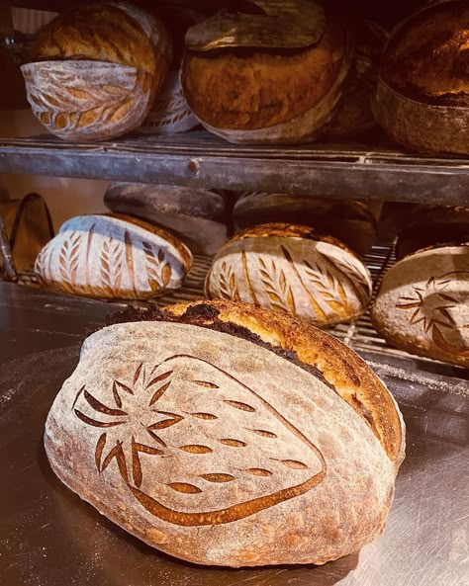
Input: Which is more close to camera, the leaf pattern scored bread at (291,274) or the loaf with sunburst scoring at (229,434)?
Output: The loaf with sunburst scoring.
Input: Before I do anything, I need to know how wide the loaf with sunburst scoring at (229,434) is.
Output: Roughly 27 cm.
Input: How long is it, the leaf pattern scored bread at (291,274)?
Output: Roughly 19 cm.
